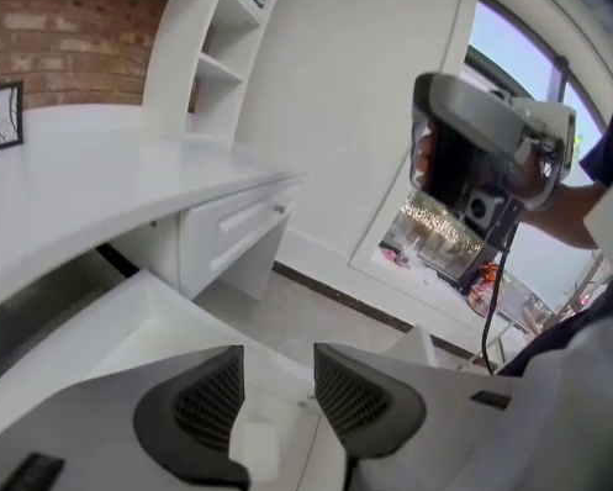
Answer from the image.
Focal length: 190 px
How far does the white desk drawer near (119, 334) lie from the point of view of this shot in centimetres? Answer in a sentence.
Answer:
It's roughly 14.8 cm from the lens.
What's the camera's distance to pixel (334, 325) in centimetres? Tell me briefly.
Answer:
101.3 cm, roughly.
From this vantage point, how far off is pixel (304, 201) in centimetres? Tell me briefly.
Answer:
Somewhere near 101.7 cm.
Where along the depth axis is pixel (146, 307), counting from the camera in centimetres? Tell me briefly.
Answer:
18.4 cm.
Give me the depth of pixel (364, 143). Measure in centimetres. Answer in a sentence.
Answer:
The depth is 86.9 cm.
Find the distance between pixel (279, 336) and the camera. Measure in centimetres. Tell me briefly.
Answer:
About 85.5 cm.
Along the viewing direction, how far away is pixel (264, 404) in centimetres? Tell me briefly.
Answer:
About 18.6 cm.
